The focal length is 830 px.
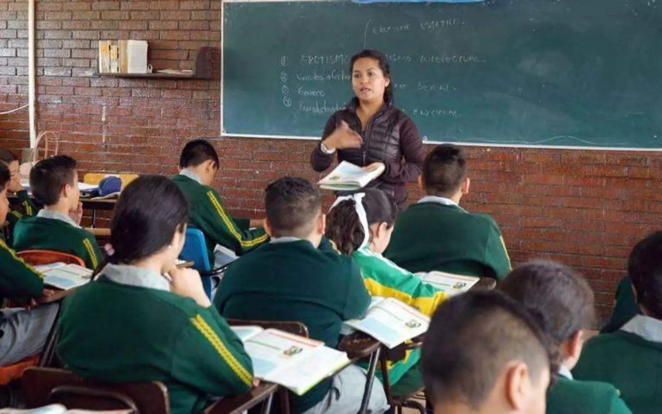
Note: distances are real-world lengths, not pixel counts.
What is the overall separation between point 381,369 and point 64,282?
1.22 meters

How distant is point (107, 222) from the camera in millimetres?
6910

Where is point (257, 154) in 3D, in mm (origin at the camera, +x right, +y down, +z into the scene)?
(-561, -402, 6328)

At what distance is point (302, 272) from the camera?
2434 mm

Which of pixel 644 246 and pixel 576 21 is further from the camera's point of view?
pixel 576 21

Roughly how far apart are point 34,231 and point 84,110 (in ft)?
11.8

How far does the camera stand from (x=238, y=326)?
2.31 m

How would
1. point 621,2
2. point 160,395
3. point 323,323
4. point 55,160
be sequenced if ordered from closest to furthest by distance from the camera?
point 160,395 < point 323,323 < point 55,160 < point 621,2

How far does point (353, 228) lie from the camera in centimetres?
292

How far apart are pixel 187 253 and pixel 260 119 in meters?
2.40

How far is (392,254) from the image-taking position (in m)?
3.30

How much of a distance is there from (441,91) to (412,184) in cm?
70

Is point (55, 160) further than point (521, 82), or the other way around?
point (521, 82)

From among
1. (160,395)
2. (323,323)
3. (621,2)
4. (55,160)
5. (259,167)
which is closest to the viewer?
(160,395)

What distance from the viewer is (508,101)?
18.1 feet

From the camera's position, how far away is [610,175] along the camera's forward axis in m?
5.32

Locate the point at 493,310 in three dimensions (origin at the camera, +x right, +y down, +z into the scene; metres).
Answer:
(0.22, 0.14, 1.14)

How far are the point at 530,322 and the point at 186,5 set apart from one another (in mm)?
5729

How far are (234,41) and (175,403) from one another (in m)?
4.68

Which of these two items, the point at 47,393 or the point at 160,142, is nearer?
the point at 47,393

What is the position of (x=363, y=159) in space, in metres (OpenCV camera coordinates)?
(0.17, -0.24, 4.23)

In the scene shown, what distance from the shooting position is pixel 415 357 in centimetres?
306

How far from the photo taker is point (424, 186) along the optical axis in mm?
3477
